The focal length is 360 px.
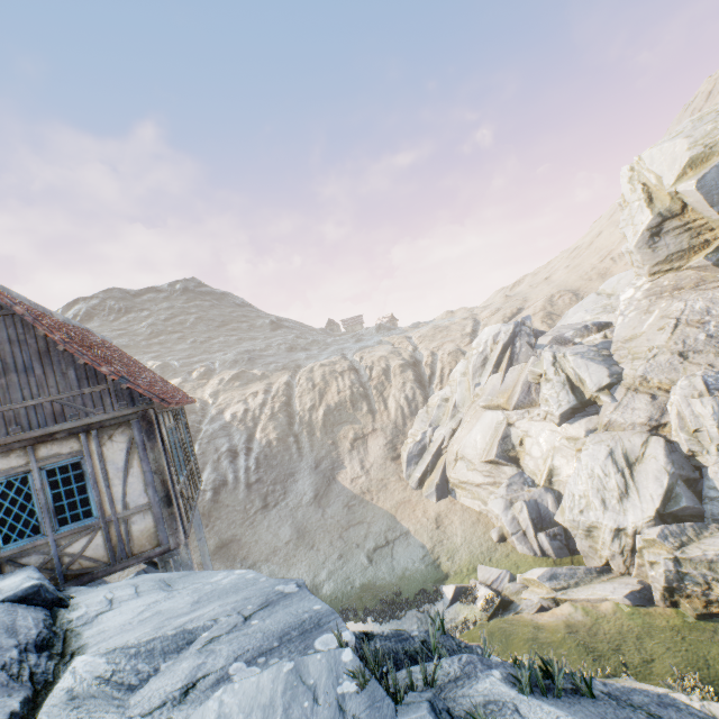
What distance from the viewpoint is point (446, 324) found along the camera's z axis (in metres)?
59.9

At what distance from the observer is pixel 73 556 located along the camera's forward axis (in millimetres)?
7047

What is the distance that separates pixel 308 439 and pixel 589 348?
25.7 metres

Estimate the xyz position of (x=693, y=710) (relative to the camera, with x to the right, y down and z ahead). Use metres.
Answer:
(2.40, 2.52, 2.58)

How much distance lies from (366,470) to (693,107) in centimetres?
8321

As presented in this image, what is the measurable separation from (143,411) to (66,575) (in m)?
3.34

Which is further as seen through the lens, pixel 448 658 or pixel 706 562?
pixel 706 562

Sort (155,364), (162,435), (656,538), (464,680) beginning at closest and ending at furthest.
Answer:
1. (464,680)
2. (162,435)
3. (656,538)
4. (155,364)

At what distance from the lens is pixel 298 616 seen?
4.13 meters

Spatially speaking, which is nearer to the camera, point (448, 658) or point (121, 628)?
point (448, 658)

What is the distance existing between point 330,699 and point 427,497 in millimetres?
25202

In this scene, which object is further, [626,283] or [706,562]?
[626,283]

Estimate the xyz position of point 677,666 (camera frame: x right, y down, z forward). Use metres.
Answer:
(9.45, 9.11, 10.66)

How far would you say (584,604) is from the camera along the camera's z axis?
14.5 metres

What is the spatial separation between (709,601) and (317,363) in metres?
45.6

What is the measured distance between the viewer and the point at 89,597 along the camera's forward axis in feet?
19.9

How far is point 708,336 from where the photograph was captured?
18797 millimetres

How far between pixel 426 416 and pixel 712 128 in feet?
88.9

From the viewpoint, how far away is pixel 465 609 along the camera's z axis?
16.8 meters

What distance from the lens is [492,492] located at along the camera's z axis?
925 inches

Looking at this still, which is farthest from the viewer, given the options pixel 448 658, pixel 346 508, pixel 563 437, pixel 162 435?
pixel 346 508

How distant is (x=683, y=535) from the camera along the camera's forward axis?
13.9 m

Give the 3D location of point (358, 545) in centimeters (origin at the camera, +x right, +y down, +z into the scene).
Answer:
(-4, 1228, 2375)
